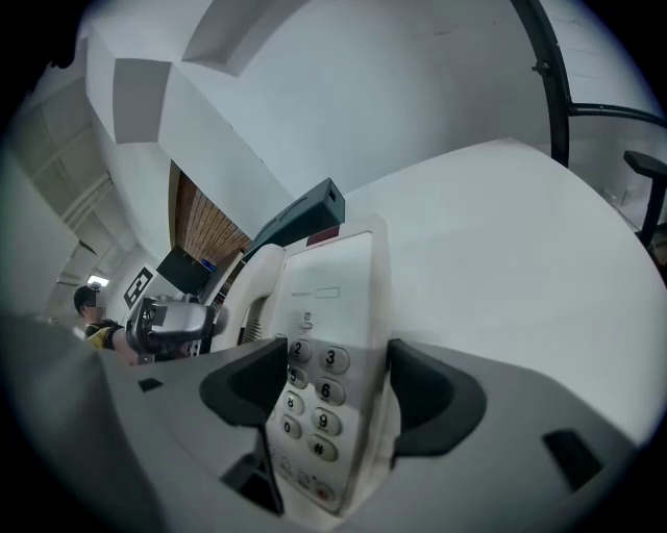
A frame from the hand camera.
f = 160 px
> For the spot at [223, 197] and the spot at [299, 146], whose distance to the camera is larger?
the spot at [223, 197]
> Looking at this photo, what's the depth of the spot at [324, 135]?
12.1 in
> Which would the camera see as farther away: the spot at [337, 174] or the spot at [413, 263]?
the spot at [337, 174]
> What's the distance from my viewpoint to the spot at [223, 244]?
48.9 in
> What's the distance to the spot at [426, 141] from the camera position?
10.0 in
